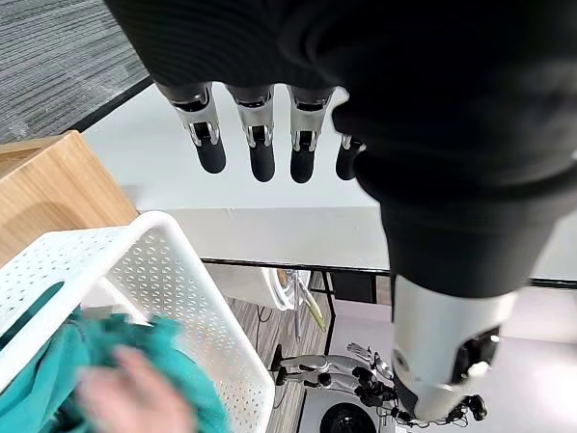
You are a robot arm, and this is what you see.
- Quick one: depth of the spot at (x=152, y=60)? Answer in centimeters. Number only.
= 7.8
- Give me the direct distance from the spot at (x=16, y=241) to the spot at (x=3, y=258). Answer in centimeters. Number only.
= 1.7
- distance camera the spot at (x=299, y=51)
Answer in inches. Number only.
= 2.5
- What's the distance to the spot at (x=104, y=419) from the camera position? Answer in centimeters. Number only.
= 21.1
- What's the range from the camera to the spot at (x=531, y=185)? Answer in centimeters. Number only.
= 5.2
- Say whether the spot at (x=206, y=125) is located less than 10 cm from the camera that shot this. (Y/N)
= N
